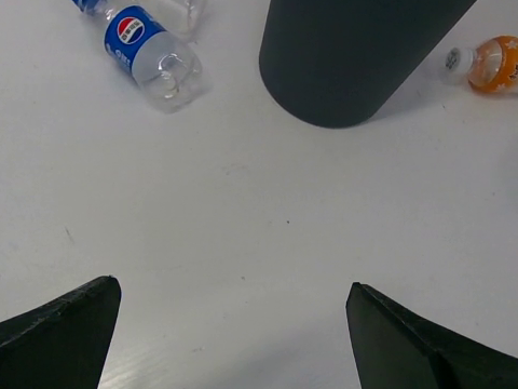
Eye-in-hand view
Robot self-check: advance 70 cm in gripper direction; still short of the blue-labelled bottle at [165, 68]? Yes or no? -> No
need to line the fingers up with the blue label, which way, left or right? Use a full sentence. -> Compared with the jaws, the blue label is off to the left.
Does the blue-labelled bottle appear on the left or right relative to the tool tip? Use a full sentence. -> In the photo, the blue-labelled bottle is found to the left of the gripper.
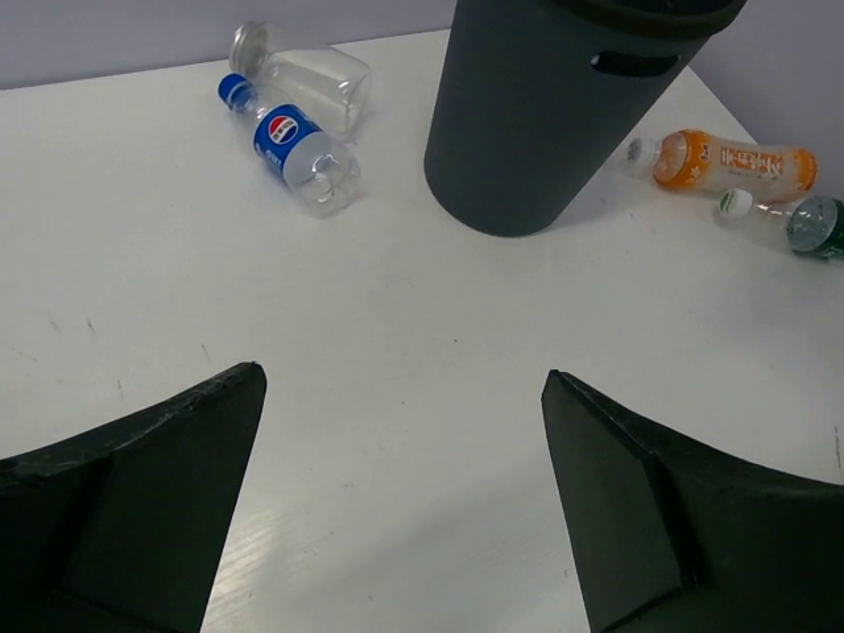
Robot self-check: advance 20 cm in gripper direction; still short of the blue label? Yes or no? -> Yes
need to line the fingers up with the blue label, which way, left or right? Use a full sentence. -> Compared with the jaws, the blue label is off to the left.
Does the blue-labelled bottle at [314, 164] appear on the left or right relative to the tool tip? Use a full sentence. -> In the photo, the blue-labelled bottle at [314, 164] is found to the left of the gripper.
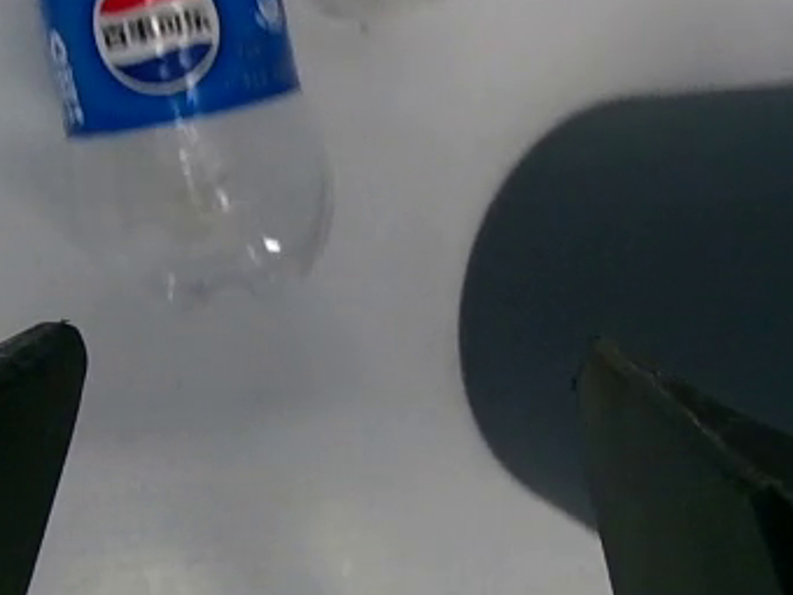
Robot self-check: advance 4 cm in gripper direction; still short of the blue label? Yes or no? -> Yes
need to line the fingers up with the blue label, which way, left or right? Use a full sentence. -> Compared with the jaws, the blue label is off to the left.
